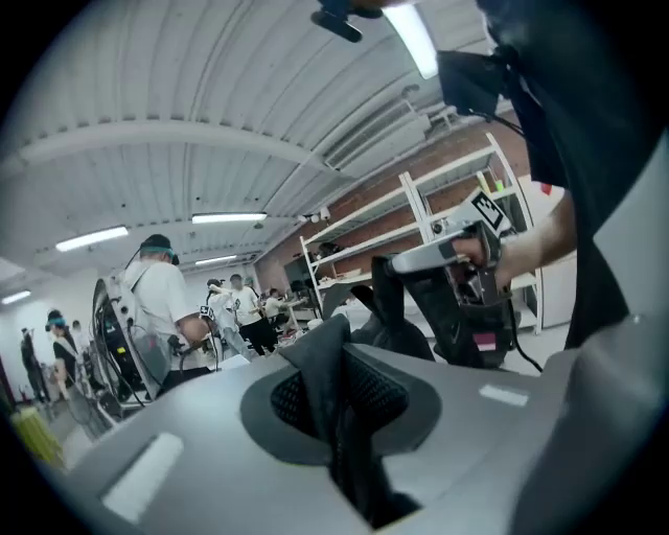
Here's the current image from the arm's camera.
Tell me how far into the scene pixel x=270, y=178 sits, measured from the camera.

7.3 ft

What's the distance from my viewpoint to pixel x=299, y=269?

11.6 ft

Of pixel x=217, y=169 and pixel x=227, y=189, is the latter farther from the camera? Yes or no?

yes

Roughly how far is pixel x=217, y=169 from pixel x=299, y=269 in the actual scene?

8.1 ft

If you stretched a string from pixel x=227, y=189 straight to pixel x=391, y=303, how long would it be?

9.5 ft

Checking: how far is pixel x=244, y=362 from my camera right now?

4.0 ft

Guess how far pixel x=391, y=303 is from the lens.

0.6 ft

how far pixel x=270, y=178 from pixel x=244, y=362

8.3 ft

